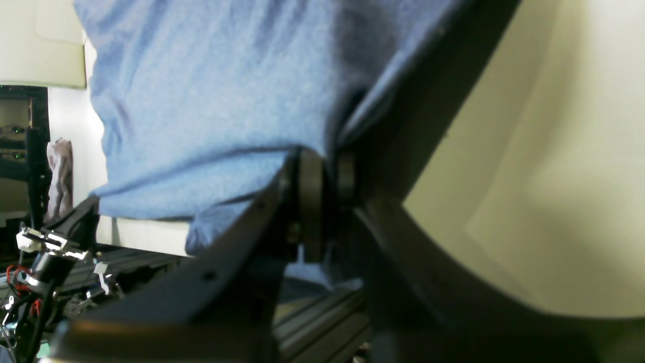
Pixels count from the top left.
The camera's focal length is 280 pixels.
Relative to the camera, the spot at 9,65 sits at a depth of 53.5cm.
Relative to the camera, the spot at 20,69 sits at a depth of 54.5cm.
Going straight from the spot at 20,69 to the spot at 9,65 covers 1.7cm.
